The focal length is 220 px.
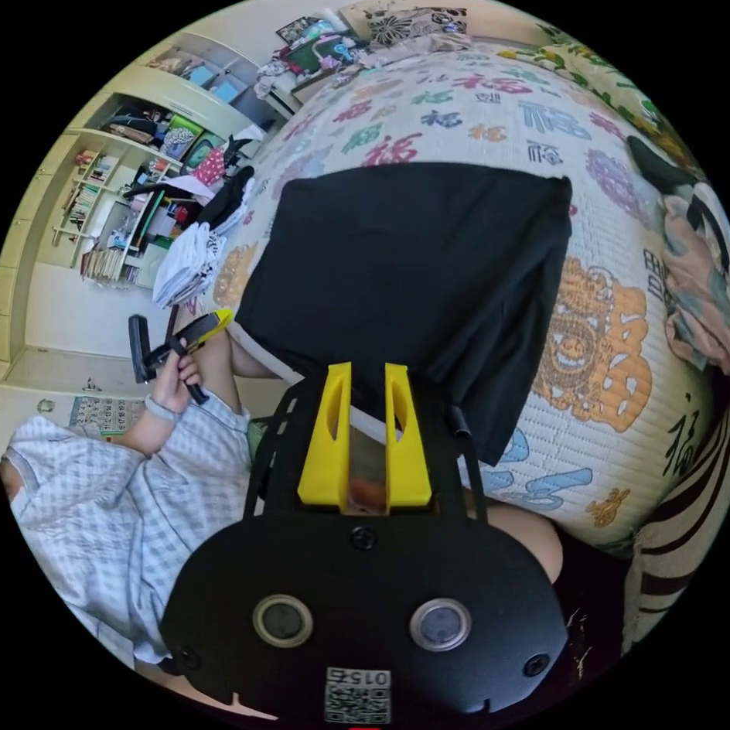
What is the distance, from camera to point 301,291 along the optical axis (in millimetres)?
296

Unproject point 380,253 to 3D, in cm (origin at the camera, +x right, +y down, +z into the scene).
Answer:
(1.8, -13.3, 23.9)

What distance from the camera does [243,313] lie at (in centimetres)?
36.6

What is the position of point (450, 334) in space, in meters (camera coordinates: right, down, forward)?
(0.080, -0.029, 0.193)

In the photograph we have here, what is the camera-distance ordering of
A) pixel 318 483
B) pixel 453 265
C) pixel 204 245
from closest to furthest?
pixel 318 483 → pixel 453 265 → pixel 204 245

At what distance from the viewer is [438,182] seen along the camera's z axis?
208 millimetres

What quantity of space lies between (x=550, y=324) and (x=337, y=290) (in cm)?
23.9

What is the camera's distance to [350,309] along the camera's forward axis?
25.3cm

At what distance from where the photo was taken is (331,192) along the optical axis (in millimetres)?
291

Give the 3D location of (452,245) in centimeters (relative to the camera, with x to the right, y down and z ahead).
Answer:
(9.2, -12.6, 19.8)

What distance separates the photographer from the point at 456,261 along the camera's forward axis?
0.20 metres

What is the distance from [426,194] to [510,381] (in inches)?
9.32

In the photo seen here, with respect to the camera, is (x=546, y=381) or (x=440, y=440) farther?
(x=546, y=381)

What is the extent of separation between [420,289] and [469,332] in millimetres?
70

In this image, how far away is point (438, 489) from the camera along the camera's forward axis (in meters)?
0.06

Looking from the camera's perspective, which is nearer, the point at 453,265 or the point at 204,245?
the point at 453,265

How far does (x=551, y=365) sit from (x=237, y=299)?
517 mm

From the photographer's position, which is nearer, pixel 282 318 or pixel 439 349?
pixel 439 349

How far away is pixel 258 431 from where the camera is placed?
0.34 meters

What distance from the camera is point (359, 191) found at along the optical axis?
10.43 inches

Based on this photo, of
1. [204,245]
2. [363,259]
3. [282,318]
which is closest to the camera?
[363,259]

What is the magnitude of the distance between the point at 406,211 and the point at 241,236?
0.43 meters

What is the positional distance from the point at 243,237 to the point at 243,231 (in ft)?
0.10
